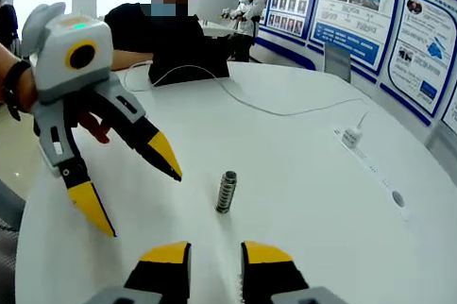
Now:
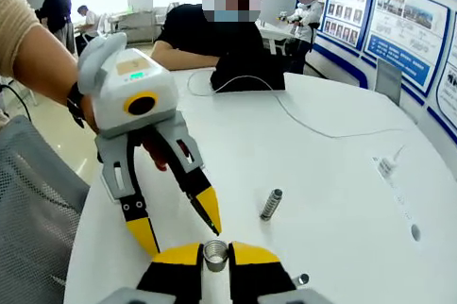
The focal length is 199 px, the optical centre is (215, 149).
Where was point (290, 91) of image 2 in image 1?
[234, 77]
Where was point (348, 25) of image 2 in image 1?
[293, 16]
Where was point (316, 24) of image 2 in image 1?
[259, 17]
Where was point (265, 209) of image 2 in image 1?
[220, 199]
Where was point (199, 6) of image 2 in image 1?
[137, 4]
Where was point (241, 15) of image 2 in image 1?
[179, 8]
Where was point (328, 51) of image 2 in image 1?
[272, 43]
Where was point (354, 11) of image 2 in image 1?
[298, 2]
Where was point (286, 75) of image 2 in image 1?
[229, 63]
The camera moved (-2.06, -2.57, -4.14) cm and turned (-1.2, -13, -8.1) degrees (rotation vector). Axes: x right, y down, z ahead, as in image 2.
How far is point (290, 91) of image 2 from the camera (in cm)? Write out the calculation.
Same point in image 1: (234, 77)
Lens distortion: too large to triangulate
Depth ≈ 57.6 cm
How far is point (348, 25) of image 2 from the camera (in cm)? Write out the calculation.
Same point in image 1: (293, 16)
Lens distortion: too large to triangulate
Depth ≈ 199.5 cm
